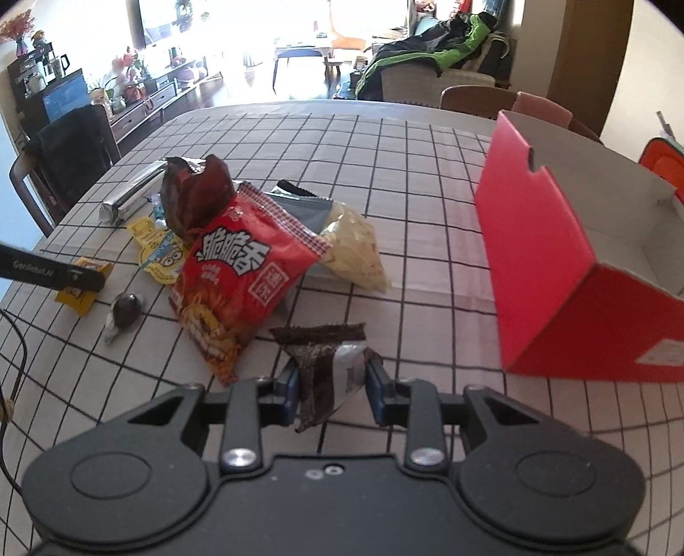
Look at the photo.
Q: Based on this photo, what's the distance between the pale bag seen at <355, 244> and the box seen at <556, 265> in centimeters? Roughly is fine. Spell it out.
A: Thirteen centimetres
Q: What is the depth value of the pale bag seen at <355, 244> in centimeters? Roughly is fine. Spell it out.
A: Twenty-one centimetres
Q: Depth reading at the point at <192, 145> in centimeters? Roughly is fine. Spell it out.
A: Forty-one centimetres
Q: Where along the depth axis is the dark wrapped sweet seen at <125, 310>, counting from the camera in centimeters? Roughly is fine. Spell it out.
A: Twenty-one centimetres
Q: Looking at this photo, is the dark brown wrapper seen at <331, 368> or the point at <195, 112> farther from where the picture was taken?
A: The point at <195, 112>
